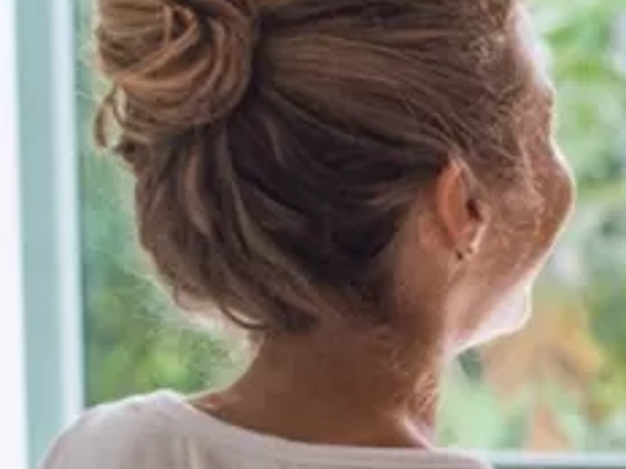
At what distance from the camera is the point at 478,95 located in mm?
1373

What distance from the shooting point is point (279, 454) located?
1.38 meters

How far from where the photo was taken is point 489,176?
1.39 meters

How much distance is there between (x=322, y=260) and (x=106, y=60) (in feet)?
0.59

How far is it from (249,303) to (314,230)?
0.21ft

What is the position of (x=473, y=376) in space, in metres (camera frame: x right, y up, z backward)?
(0.22, -0.20, -3.76)

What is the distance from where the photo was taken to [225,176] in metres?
1.39

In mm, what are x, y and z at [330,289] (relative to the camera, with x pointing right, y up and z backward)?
(9, -28, -1405)

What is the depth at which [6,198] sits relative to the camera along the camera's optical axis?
3.90 metres

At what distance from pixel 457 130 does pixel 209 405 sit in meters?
0.21

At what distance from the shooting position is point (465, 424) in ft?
12.4

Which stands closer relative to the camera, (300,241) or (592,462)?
(300,241)

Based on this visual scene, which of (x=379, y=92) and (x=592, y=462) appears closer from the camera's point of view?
(x=379, y=92)

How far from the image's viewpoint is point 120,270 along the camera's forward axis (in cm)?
401

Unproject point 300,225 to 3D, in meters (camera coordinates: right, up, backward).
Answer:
(-0.01, 0.00, -1.38)

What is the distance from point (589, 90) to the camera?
3.67 metres

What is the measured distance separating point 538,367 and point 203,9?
238cm

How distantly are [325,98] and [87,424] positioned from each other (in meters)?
0.24

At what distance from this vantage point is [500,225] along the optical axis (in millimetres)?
1432

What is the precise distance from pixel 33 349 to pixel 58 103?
14.1 inches
